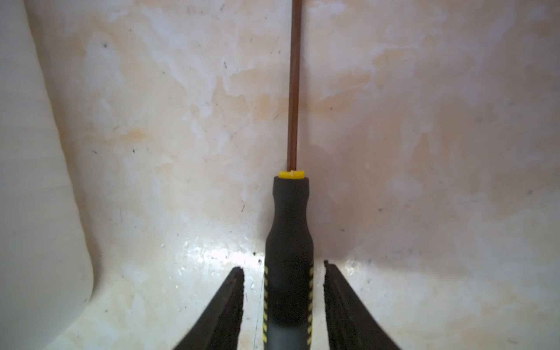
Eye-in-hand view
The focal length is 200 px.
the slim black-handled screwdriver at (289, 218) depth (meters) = 0.087
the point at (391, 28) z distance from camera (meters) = 0.088
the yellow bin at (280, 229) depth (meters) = Not in view
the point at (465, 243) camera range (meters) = 0.098
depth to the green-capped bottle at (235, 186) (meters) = Can't see any green-capped bottle
